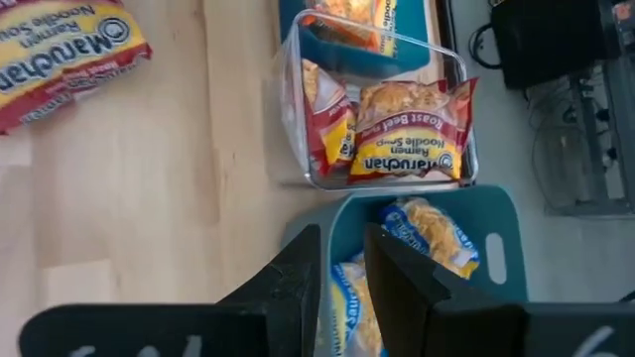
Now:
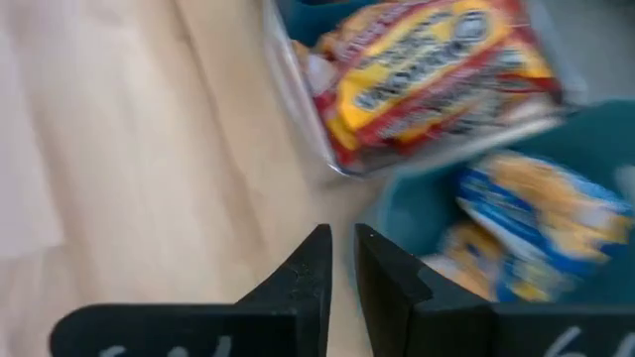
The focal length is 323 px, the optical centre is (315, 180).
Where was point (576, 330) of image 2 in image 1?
on the gripper
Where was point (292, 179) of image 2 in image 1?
[258, 172]
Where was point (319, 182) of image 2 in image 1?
[279, 181]
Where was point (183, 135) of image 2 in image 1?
[177, 108]
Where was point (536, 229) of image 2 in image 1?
hidden
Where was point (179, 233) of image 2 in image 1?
[153, 191]
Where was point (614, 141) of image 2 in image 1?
[486, 211]
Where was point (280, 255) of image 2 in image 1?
[232, 231]
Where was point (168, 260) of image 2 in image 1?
[138, 211]
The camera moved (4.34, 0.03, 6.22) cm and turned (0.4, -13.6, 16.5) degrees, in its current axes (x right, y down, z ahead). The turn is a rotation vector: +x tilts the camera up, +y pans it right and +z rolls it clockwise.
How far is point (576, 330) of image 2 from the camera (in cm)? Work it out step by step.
Same point in image 1: it moves with the camera, so can't triangulate
Estimated depth ≈ 3.4 cm
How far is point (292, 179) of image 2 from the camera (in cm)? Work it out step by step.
Same point in image 1: (258, 172)
Lens distortion: small
Without the rotation = (258, 172) rotated by (-0.4, 13.6, -16.5) degrees = (335, 180)
Parallax in x = 335 - 292 = 43 px
Pixels from centre = 335 - 315 = 20 px
Depth = (focal length · move right - pixels from centre · move ahead) / parallax = (323 · 4.34 - 20 · 6.22) / 43 = (1401.82 - 124.4) / 43 = 1277.42 / 43 = 29.7 cm
